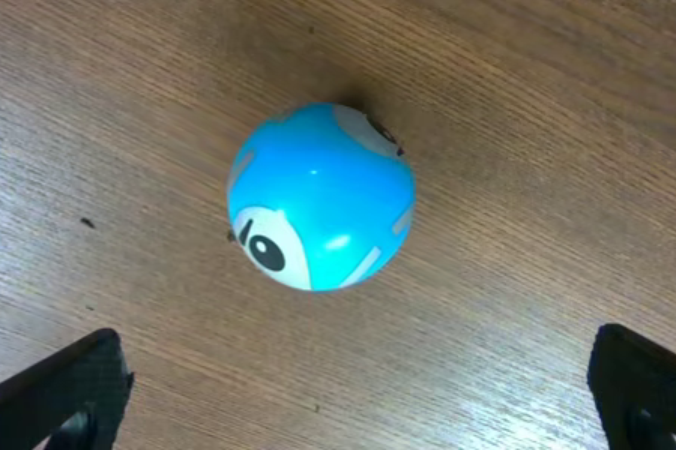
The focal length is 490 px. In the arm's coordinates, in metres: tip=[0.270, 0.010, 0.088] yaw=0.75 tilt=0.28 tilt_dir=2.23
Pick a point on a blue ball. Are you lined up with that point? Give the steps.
Blue ball: pixel (319, 195)
Where the gripper would land: (357, 267)
Error right in the image ≈ -0.010 m
Error up in the image ≈ 0.022 m
Image right, in the arm's axes = (cos(yaw), sin(yaw)) = (cos(0.75), sin(0.75)) = (0.732, 0.682)
Image up, in the arm's axes = (-sin(yaw), cos(yaw)) = (-0.682, 0.732)
Move = error right * image right + error up * image up = -0.010 * (0.732, 0.682) + 0.022 * (-0.682, 0.732) = (-0.022, 0.009) m
Goal = tip + move = (0.270, 0.010) + (-0.022, 0.009) = (0.248, 0.019) m
Distance to move = sqrt((-0.022)^2 + 0.009^2) = 0.024 m
Lined up (within 0.02 m)? 0.024 >= 0.02, so no
